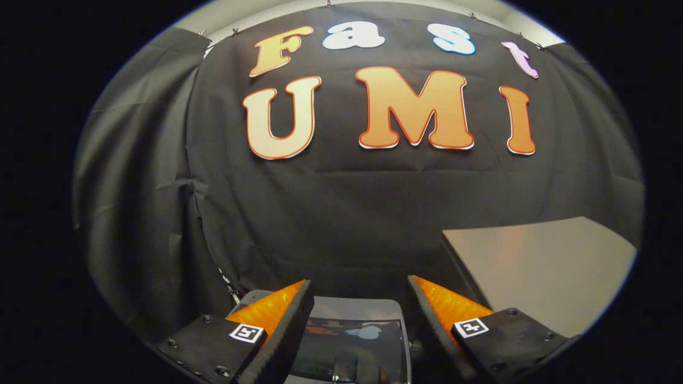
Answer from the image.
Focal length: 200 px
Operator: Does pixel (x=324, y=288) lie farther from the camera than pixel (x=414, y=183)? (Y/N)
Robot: Y
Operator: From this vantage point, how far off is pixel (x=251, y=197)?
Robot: ~742 mm
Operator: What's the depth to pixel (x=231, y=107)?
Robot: ~703 mm
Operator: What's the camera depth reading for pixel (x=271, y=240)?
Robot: ~750 mm
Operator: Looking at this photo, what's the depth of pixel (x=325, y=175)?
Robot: ~642 mm
